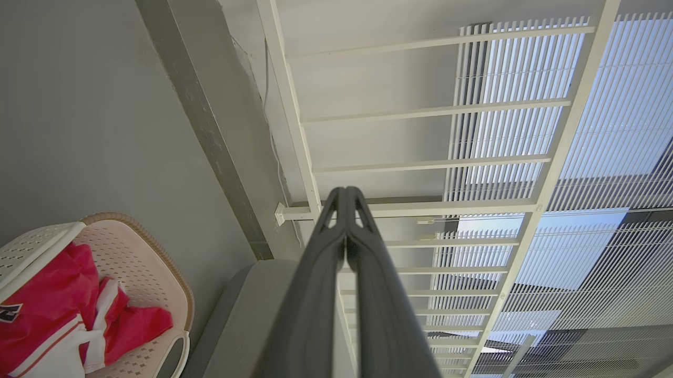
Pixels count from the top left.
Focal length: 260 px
Input: Which of these is closer to the viewer: pixel (x=446, y=34) or pixel (x=200, y=165)?
Output: Pixel (x=200, y=165) is closest.
Input: Find the depth of pixel (x=119, y=304). Give it in inches.
Output: About 16.6in.
Input: Depth of pixel (x=394, y=121) from the viewer, in inches?
Output: I'd estimate 40.5in.
Input: From where this photo was taken, how far away is pixel (x=517, y=31), in inches?
Output: I'd say 26.7in.
